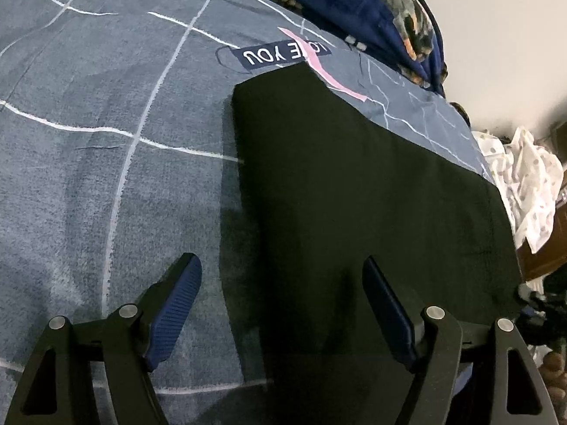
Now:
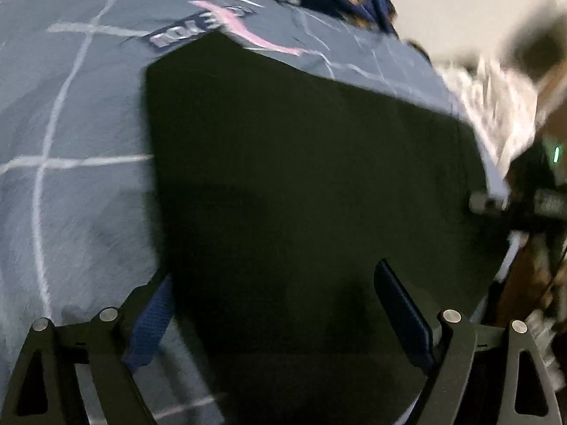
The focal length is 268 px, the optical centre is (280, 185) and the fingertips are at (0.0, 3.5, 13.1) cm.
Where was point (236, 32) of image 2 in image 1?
[314, 68]
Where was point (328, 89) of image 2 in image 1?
[382, 138]
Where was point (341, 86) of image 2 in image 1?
[393, 137]
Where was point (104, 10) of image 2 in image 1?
[201, 13]
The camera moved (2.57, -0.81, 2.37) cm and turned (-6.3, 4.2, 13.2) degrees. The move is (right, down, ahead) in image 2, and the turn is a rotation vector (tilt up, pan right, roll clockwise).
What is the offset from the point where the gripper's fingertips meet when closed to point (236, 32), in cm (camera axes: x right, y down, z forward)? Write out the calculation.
In image 1: (314, 68)
Lens distortion: too large to triangulate
Estimated depth ≈ 22.3 cm
Right of the camera ≈ -4.2 cm
Down from the camera ≈ -14.6 cm
Offset = (right, down, depth) − fingertips = (-4.2, -14.6, 22.3) − (0.0, 3.5, 13.1) = (-4.2, -18.1, 9.2) cm
Would the fingertips close on that exact spot? no
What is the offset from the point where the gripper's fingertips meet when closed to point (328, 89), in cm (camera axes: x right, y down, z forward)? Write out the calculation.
In image 1: (382, 138)
Lens distortion: too large to triangulate
Estimated depth ≈ 17.1 cm
Right of the camera ≈ 3.2 cm
Down from the camera ≈ -6.5 cm
Offset = (right, down, depth) − fingertips = (3.2, -6.5, 17.1) − (0.0, 3.5, 13.1) = (3.2, -10.0, 4.0) cm
Would the fingertips close on that exact spot? no
